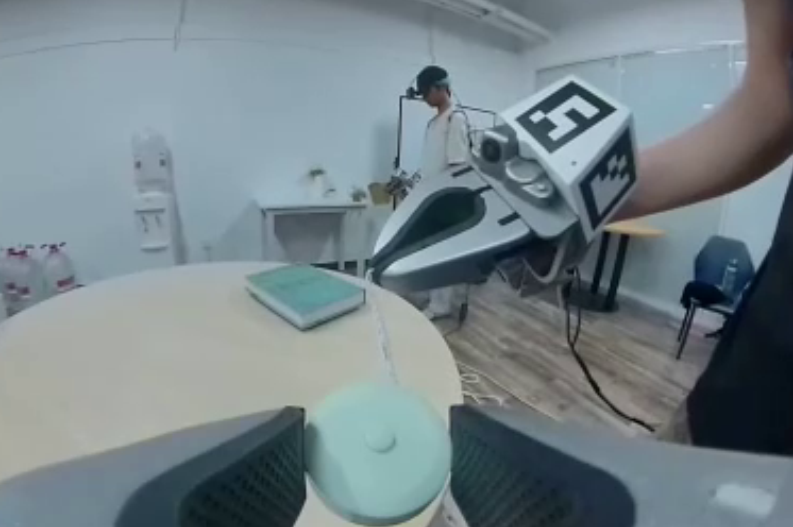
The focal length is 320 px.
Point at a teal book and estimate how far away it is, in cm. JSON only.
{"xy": [307, 296], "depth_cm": 65.9}
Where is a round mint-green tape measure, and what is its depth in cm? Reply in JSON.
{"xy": [377, 455], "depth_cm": 9.0}
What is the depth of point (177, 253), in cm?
245.1
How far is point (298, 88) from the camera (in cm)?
269.8
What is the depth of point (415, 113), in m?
2.94
